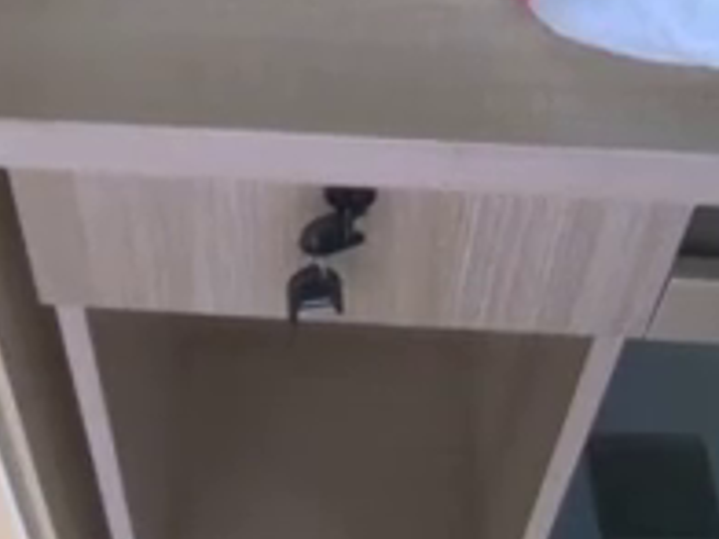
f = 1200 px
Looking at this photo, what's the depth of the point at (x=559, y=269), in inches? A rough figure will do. 21 inches.
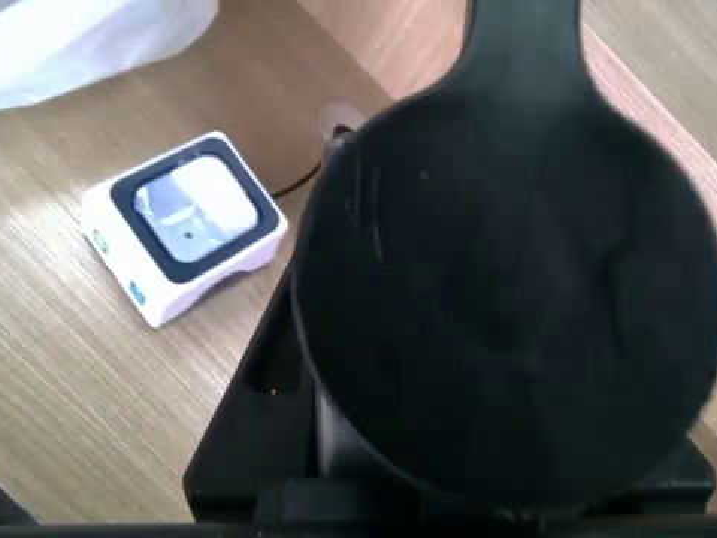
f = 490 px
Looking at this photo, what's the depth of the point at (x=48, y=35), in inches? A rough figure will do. 14 inches.
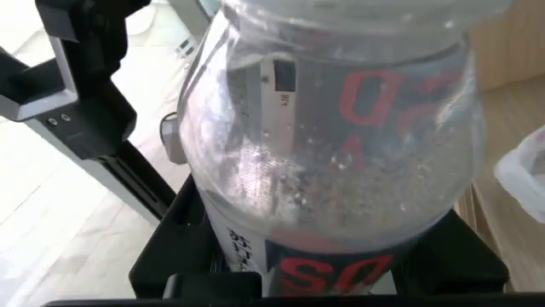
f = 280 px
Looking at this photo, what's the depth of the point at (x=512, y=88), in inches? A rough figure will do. 26 inches.
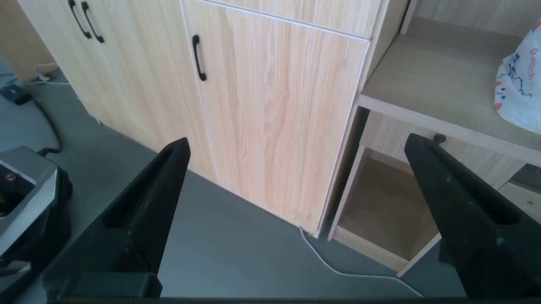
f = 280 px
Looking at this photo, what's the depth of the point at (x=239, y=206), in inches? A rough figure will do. 46 inches.
